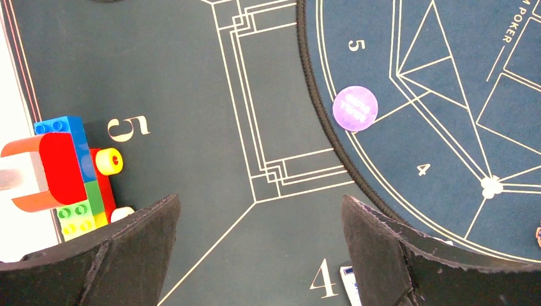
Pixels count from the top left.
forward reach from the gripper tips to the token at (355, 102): 15 centimetres
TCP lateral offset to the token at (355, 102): 9 centimetres right
